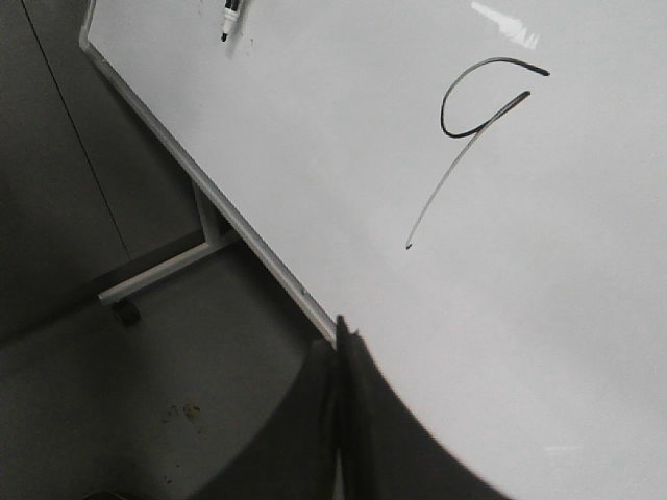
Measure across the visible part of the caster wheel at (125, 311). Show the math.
Actual span ≈ 6.5 cm
Edges: (120, 301), (132, 324)
Span in pixels = √((132 - 120)² + (324 - 301)²) = 26 px
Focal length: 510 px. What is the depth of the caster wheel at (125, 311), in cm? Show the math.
Depth = focal length · actual span / span in pixels = 510 · 6.5 / 26 = 127.5 cm
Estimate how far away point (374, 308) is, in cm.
43.2
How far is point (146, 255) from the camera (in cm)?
127.7
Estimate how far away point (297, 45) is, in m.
0.481
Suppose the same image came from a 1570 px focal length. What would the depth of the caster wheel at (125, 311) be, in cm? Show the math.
Depth = focal length · actual span / span in pixels = 1570 · 6.5 / 26 = 392.5 cm
